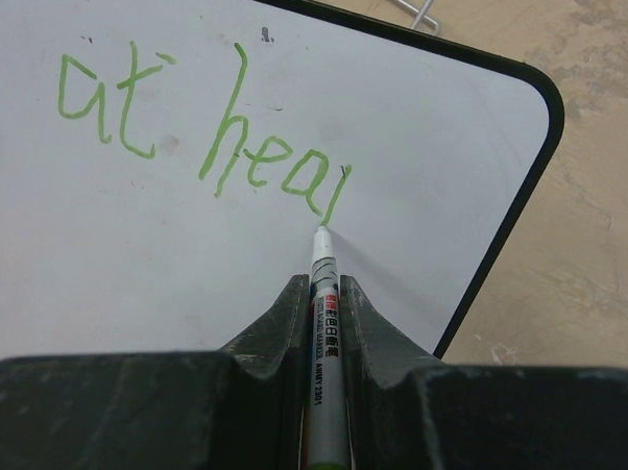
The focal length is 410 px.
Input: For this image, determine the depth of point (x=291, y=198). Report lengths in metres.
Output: ~0.189 metres
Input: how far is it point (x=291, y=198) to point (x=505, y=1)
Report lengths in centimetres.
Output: ~33.7 centimetres
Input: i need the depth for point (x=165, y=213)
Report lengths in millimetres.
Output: ~205 millimetres
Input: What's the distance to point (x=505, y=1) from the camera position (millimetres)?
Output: ~377 millimetres
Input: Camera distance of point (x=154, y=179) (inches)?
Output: ~7.8 inches
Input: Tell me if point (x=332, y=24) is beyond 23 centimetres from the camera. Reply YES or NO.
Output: NO
